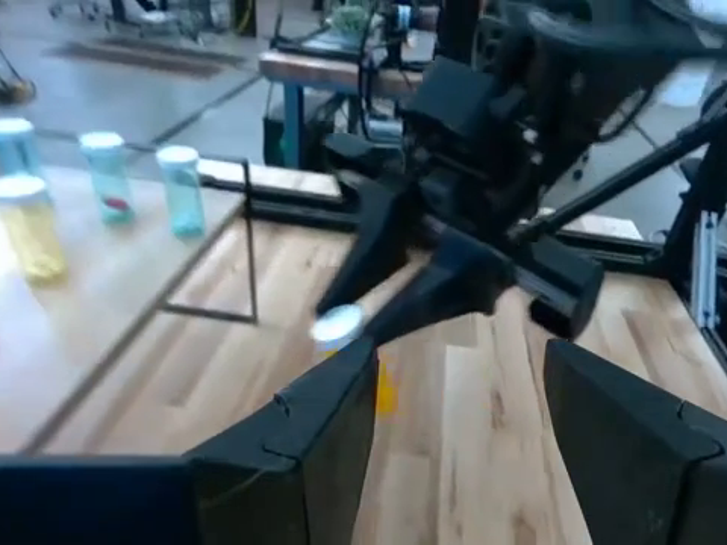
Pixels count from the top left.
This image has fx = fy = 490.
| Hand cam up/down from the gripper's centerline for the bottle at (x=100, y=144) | up |
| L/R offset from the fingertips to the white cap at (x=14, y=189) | left by 9.6 in |
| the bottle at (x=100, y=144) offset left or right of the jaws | left by 9.6 in |
